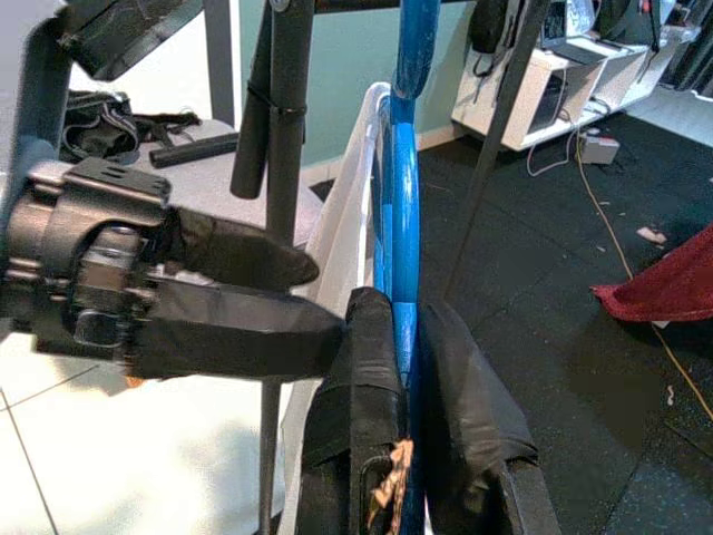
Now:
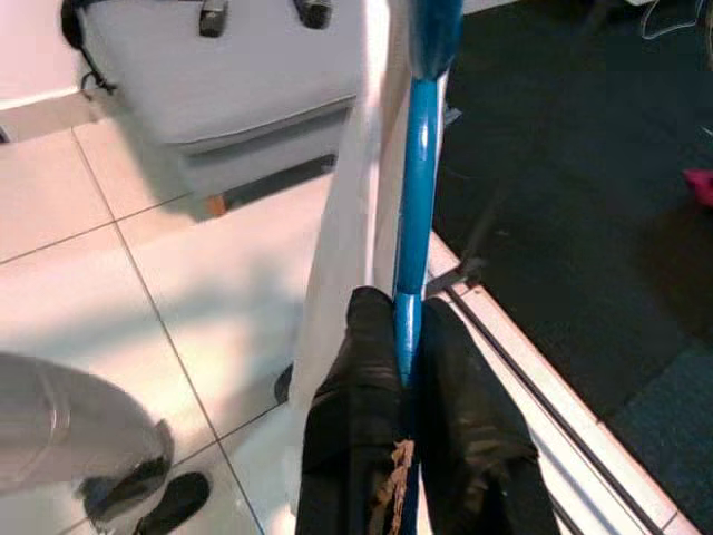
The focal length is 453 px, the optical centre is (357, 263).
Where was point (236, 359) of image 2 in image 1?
out of view
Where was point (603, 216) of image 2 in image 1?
[529, 340]
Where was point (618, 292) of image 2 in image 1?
[559, 418]
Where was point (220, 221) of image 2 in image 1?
[138, 391]
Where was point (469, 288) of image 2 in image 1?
hidden
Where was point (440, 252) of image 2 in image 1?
hidden
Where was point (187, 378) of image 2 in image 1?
out of view
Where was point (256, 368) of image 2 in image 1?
out of view
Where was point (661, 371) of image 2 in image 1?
[619, 503]
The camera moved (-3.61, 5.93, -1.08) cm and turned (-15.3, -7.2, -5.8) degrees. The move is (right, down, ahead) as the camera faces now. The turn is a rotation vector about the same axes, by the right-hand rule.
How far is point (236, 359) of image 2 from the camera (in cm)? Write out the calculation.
Same point in image 1: out of view, so can't triangulate
Depth by eye ~ 87.6 cm
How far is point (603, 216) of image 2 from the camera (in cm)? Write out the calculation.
Same point in image 1: (529, 340)
Lens distortion: small
Corrected for the turn = (529, 340) rotated by (15.3, 7.2, 5.8) degrees = (592, 240)
Disparity in y = 240 - 216 = 24 px
Pixels from centre = 240 - 263 = -23 px
Depth = (focal length * move down - pixels from centre * move ahead) / disparity = (453 * 5.93 - (-23) * (-1.08)) / 24 = (2686.29 - 24.84) / 24 = 2661.45 / 24 = 110.9 cm
